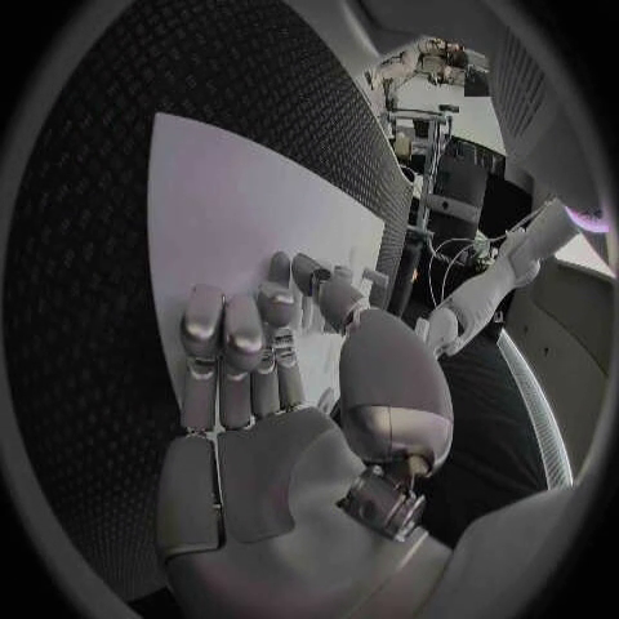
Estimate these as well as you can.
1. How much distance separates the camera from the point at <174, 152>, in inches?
about 2.2 in
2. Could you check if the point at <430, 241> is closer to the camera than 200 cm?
yes
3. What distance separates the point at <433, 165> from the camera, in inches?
about 28.1 in
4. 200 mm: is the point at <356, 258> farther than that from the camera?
yes
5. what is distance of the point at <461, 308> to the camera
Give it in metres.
about 0.340 m
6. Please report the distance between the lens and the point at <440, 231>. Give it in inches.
about 33.1 in
